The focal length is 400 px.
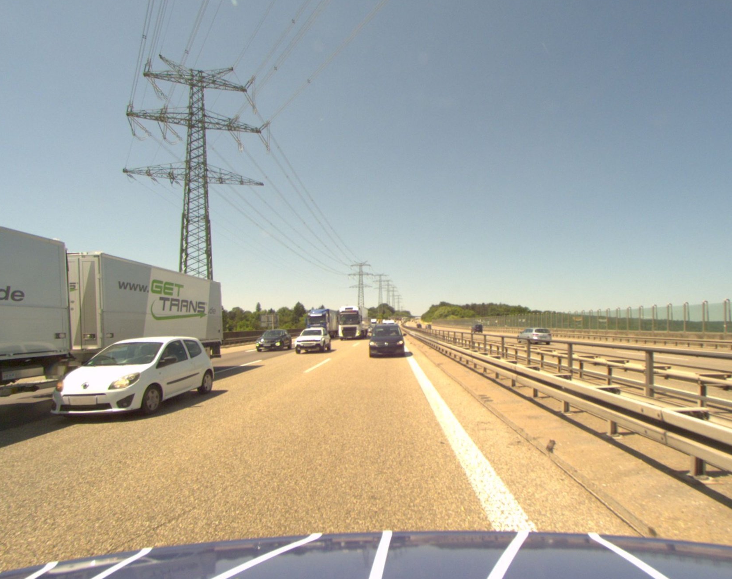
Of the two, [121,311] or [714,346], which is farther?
[714,346]

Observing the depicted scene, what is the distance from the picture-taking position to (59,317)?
29.1 feet

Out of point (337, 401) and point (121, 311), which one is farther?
point (121, 311)

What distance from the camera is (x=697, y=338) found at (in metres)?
29.9

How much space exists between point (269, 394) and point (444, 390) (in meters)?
4.49

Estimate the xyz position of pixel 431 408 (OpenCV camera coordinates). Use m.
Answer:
(1.33, 2.40, 7.80)

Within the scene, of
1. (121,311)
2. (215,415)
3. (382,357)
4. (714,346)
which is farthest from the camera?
(714,346)

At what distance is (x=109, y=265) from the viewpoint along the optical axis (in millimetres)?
11116

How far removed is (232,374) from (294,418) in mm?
9114

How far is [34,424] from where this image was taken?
787 cm

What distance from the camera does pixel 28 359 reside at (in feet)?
27.1

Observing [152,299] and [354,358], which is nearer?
[152,299]

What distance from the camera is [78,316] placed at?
1036 centimetres

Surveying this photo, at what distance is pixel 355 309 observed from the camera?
46.1 m

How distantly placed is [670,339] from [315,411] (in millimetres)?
35066

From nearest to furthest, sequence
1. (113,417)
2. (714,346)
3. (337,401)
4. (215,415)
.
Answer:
1. (113,417)
2. (215,415)
3. (337,401)
4. (714,346)

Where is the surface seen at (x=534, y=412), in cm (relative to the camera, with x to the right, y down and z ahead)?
(298, 217, 674)

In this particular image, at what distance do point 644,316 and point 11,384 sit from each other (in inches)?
1759

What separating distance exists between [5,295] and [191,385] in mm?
3630

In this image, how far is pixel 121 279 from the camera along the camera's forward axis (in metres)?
11.2

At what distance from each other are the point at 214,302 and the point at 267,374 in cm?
409

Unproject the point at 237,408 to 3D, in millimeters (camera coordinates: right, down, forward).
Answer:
(-2716, 2559, 8519)

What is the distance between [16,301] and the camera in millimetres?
8098
